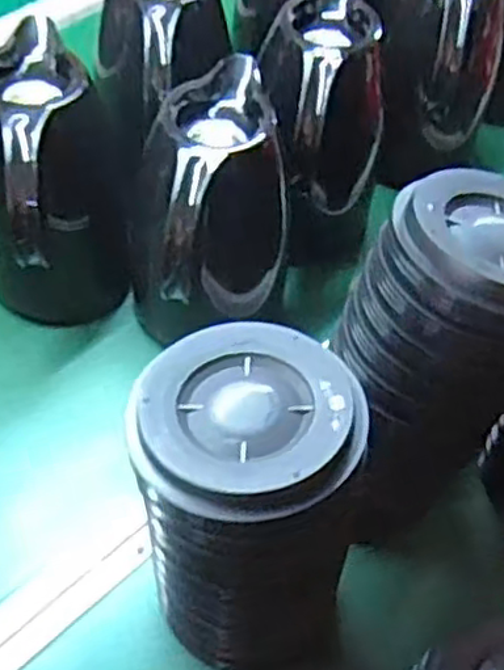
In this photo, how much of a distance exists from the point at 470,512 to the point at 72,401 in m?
0.332

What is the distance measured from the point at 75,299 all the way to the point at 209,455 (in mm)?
339

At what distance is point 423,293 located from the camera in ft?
1.552

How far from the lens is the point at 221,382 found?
429 millimetres

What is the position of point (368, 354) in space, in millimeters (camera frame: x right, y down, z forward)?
(72, 14, 510)

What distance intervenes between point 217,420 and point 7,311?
0.361 m

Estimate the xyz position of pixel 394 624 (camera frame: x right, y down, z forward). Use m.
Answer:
(0.104, 0.211, 0.573)

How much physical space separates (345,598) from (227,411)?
0.228 meters

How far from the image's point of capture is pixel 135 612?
0.554 metres

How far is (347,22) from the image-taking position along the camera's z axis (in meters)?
0.685

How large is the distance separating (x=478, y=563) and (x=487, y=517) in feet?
0.119

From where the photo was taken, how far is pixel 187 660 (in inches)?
21.29

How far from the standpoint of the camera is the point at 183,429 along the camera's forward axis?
406mm

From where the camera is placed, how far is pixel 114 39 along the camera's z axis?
710 millimetres

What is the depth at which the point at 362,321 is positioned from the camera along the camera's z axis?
0.509 meters

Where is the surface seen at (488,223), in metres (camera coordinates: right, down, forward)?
(0.139, -0.063, 0.493)

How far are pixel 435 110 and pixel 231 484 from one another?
0.470 metres

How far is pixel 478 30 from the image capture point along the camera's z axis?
76.6 centimetres

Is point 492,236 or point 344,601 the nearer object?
point 492,236

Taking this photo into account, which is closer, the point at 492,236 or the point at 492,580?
the point at 492,236
